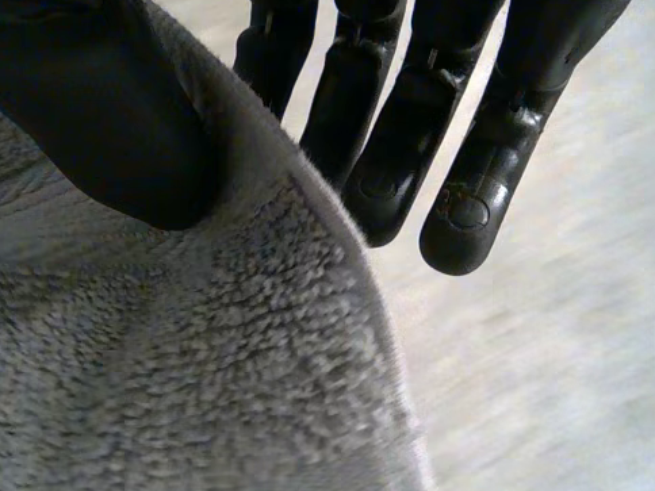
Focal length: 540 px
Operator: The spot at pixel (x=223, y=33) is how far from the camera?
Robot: 23.2 inches
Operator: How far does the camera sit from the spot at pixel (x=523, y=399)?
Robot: 26.9 inches
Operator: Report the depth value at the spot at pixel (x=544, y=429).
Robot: 27.2 inches
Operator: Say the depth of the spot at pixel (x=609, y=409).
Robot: 29.4 inches
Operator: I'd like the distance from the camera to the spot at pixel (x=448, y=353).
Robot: 25.4 inches
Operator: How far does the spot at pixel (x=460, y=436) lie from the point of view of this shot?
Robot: 25.0 inches
